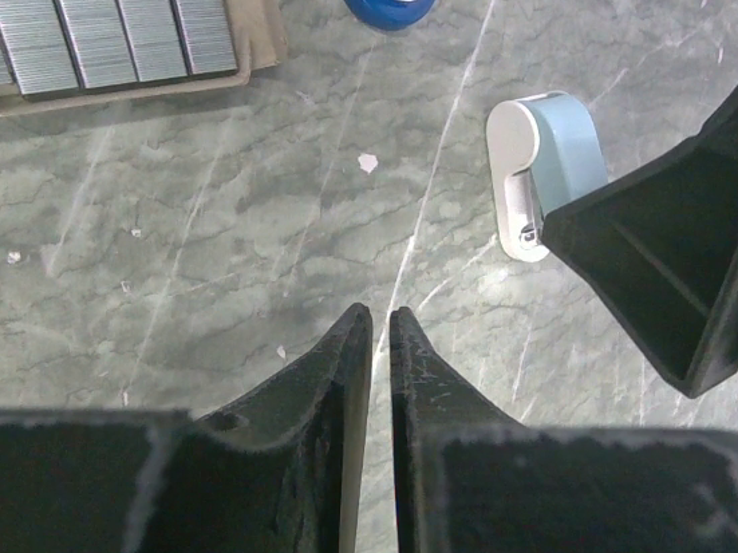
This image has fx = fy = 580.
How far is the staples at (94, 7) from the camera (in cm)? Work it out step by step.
True size ≈ 1.2 cm
Opposite edges: (63, 16), (115, 1)
Size in pixels = √((115 - 63)² + (16 - 1)²) = 54 px
Distance = focal length · true size / size in pixels = 580 · 1.2 / 54 = 12.9 cm
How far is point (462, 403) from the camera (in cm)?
8.5
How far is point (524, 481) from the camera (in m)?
0.032
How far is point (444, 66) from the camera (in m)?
0.207
